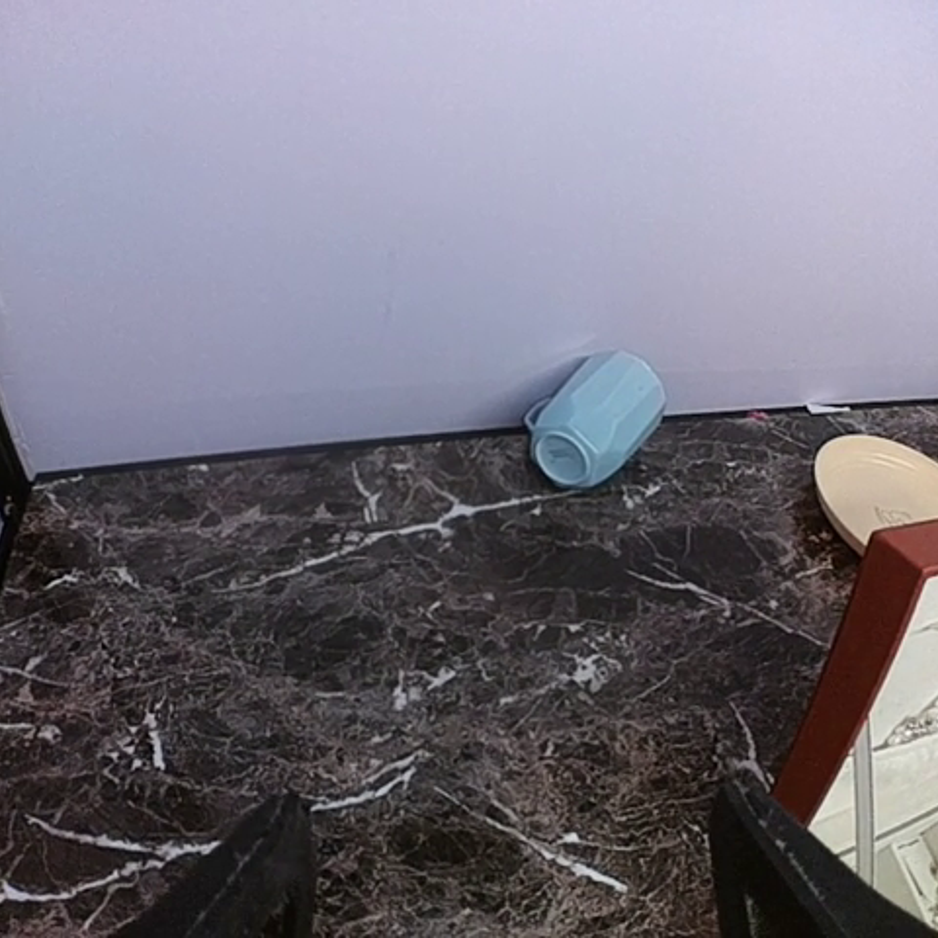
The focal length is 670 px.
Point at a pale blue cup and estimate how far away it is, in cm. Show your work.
Location: (596, 421)
Opposite edges: (565, 384), (629, 456)
Size in the image = √((629 - 565)² + (456 - 384)²) = 96 px
Real size ≈ 7.4 cm
Distance from the camera = focal length · real size / size in the image = 670 · 7.4 / 96 = 51.6 cm
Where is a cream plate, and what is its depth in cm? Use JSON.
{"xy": [874, 483], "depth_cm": 57.8}
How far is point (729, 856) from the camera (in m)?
0.078
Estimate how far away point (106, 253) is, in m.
0.413
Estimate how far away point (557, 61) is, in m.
0.419
